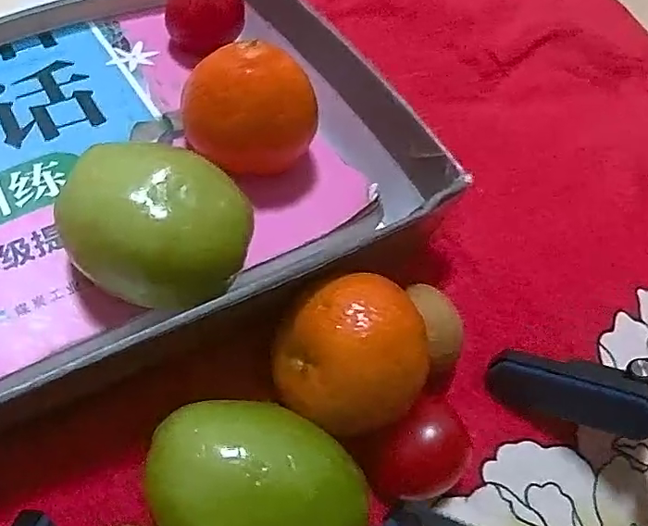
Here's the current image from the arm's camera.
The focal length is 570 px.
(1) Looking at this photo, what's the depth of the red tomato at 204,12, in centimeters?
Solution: Approximately 19.4 centimeters.
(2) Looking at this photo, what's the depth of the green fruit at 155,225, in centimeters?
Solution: Approximately 12.2 centimeters.
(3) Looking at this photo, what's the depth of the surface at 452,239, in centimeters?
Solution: Approximately 19.4 centimeters.
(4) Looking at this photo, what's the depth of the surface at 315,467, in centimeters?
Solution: Approximately 11.6 centimeters.
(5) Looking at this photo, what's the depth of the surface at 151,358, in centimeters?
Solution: Approximately 12.4 centimeters.
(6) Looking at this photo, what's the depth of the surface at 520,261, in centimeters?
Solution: Approximately 19.8 centimeters.
